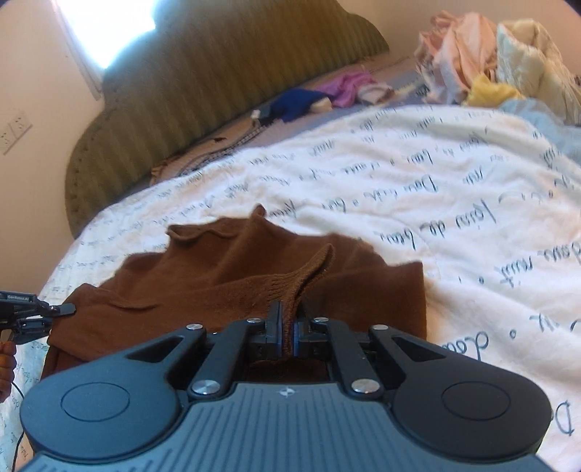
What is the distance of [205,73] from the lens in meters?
0.915

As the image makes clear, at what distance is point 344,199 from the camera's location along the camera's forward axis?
298mm

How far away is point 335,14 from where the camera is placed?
1138 mm

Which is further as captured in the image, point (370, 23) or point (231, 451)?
point (370, 23)

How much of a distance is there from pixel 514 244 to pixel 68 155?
120.1 cm

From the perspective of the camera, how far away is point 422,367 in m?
0.060

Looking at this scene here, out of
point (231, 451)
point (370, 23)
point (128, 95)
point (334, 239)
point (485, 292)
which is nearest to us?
point (231, 451)

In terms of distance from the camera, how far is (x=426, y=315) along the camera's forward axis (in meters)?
0.170

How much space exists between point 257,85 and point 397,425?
127.8 centimetres

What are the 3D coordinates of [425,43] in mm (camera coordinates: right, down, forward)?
(421, -609, 576)

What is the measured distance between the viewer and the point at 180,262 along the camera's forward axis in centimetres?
32.3

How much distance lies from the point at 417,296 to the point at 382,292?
0.081ft

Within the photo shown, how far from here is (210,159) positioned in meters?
0.757

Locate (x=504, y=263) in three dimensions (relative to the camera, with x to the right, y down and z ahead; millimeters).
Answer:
(165, 15, 157)

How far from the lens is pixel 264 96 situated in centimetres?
110.8

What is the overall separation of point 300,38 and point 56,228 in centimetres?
140.7

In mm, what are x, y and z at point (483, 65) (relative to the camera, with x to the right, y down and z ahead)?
(458, -415, 400)

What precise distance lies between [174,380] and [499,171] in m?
0.307

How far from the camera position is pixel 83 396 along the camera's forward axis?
0.042 m

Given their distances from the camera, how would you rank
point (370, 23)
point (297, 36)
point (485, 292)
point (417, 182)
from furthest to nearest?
point (370, 23) → point (297, 36) → point (417, 182) → point (485, 292)

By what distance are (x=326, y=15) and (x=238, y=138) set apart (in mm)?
1049

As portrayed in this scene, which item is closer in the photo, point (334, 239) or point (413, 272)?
point (413, 272)

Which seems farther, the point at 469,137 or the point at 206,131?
the point at 206,131
